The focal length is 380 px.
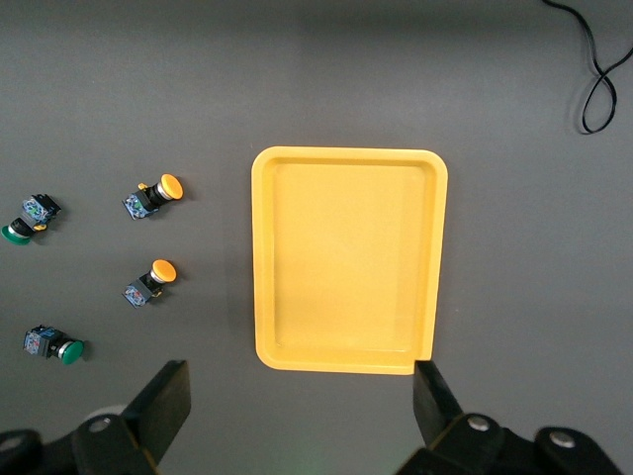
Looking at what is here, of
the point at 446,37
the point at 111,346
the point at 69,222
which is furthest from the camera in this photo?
the point at 111,346

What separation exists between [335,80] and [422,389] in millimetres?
471

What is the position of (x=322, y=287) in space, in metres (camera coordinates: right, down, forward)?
(0.006, 0.074, 0.585)

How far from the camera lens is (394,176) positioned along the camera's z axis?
54.4 cm

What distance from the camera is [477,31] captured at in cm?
49.9

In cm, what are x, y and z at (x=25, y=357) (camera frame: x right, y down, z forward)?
(-49.9, 20.2, 64.4)

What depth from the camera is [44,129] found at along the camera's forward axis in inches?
21.91

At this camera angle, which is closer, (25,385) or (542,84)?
(542,84)

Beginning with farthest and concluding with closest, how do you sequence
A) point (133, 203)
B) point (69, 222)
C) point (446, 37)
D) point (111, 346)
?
point (111, 346) > point (69, 222) > point (133, 203) > point (446, 37)

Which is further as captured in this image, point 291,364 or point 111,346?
point 111,346

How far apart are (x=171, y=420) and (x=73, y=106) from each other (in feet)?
1.876

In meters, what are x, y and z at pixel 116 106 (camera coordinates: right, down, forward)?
(-0.291, -0.190, 0.544)

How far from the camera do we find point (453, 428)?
10.6cm

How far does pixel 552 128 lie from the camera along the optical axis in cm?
52.0

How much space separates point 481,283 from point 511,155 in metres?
0.189

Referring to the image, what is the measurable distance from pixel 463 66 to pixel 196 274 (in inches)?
19.16

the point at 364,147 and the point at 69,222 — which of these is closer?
the point at 364,147

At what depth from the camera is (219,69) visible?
52.6cm

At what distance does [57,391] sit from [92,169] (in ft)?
1.294

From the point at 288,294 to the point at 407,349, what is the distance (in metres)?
0.208

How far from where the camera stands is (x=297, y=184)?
552 millimetres

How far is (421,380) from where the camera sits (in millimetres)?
136

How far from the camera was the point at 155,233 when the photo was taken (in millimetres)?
584
